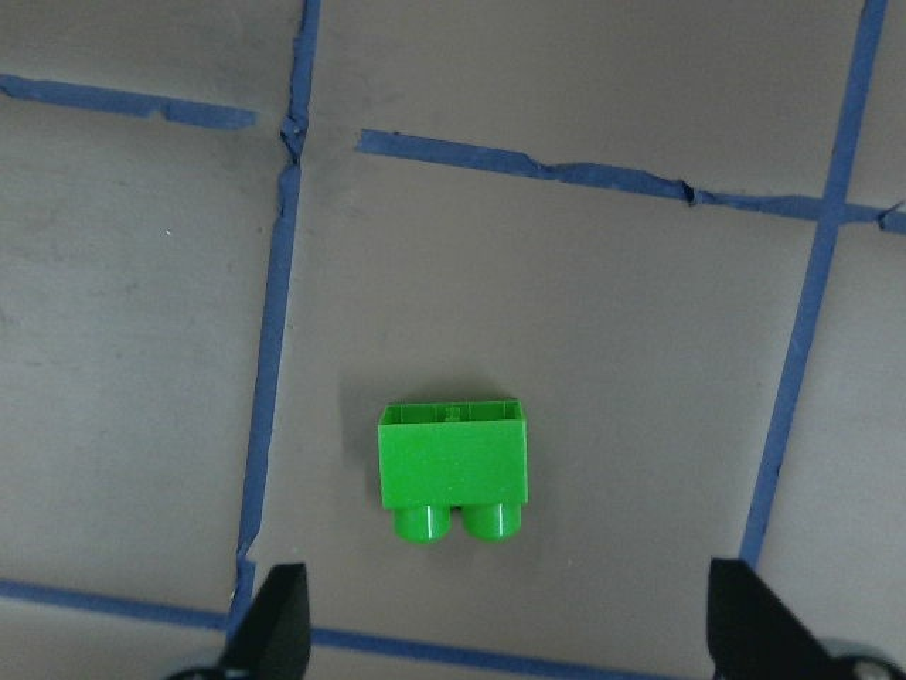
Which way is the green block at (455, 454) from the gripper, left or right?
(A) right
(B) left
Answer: B
